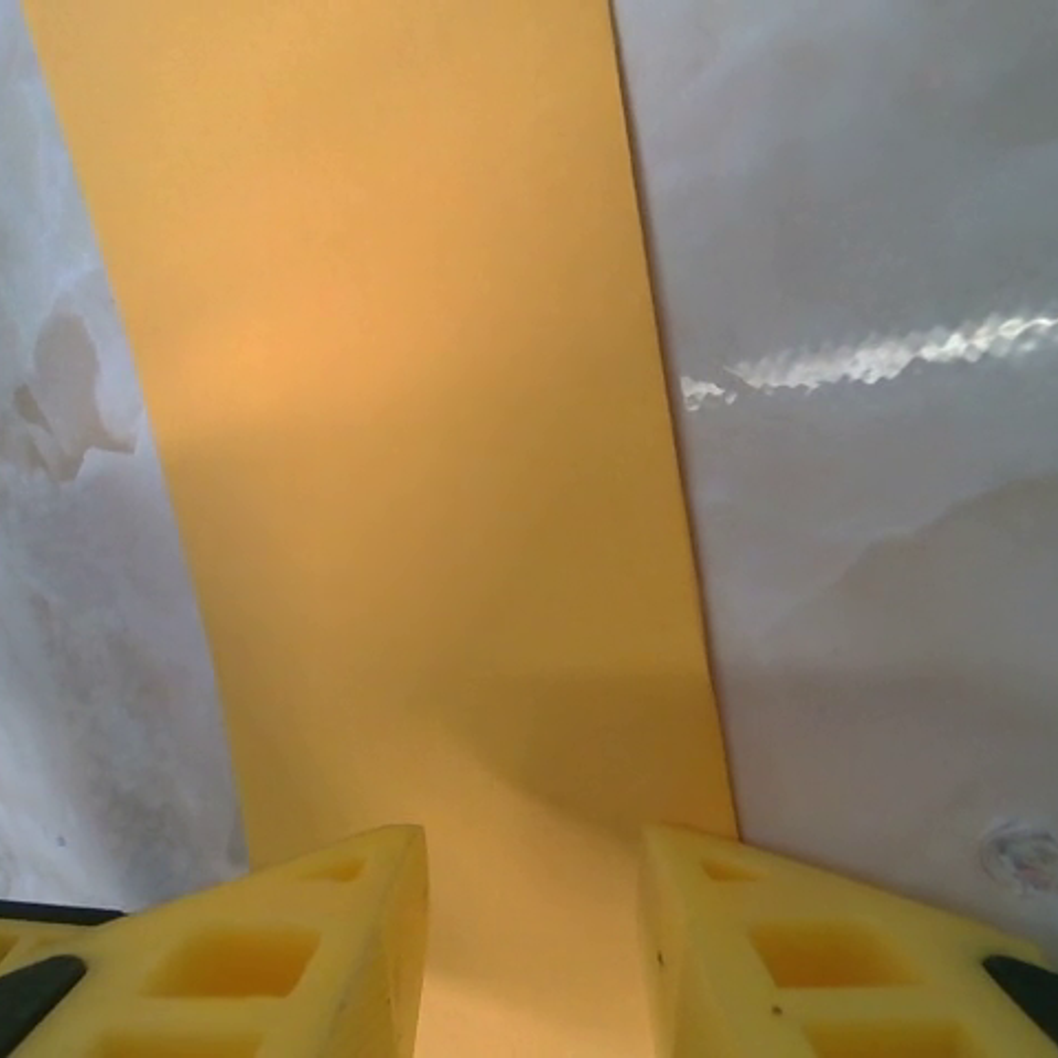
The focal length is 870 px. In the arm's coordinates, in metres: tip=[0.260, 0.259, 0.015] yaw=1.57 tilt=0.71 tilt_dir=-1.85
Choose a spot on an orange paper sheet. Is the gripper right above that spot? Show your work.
Orange paper sheet: at (366, 214)
Where the gripper would land: (570, 841)
Gap right in the image ≈ -0.026 m
Gap up in the image ≈ 0.068 m
Image right, in the arm's axes = (cos(yaw), sin(yaw)) = (cos(1.57), sin(1.57)) = (0.001, 1.000)
Image up, in the arm's axes = (-sin(yaw), cos(yaw)) = (-1.000, 0.001)
Move = gap right × image right + gap up × image up = -0.026 × (0.001, 1.000) + 0.068 × (-1.000, 0.001) = (-0.068, -0.026) m
New position = tip + move = (0.260, 0.259) + (-0.068, -0.026) = (0.192, 0.233) m
Distance to move = √((-0.068)² + (-0.026)²) = 0.073 m
Lined up (within 0.02 m)? 0.073 ≥ 0.02, so no
